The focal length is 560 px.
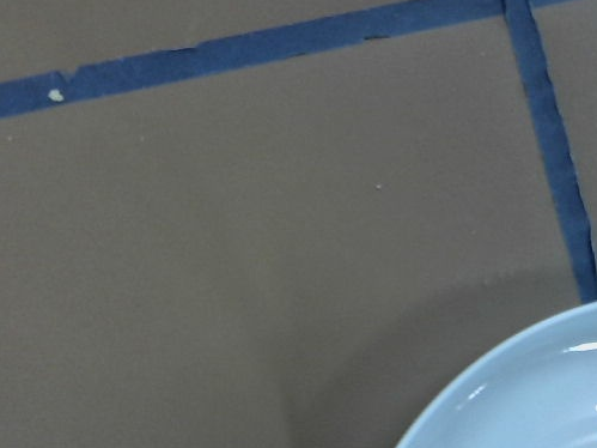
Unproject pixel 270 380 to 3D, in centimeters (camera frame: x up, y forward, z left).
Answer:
(-4.5, 15.8, 0.8)

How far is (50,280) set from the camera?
0.155 m

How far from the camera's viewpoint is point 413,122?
0.167 m

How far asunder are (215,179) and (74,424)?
3.10 inches

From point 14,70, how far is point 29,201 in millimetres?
38

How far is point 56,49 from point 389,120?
98 millimetres

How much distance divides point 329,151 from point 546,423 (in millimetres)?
100

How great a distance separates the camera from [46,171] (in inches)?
6.21

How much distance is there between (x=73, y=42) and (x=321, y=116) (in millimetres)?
73

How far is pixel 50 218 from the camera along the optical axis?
157 mm

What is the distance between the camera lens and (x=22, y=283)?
0.508ft

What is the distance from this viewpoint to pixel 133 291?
157mm

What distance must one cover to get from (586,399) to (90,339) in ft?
0.465

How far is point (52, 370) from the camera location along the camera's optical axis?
154mm

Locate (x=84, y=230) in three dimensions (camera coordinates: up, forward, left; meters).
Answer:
(-0.002, 0.157, 0.059)

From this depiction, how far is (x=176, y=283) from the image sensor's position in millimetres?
158

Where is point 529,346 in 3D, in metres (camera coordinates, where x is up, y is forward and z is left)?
(-0.035, 0.156, -0.066)

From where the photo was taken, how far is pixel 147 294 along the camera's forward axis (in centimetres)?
15.7
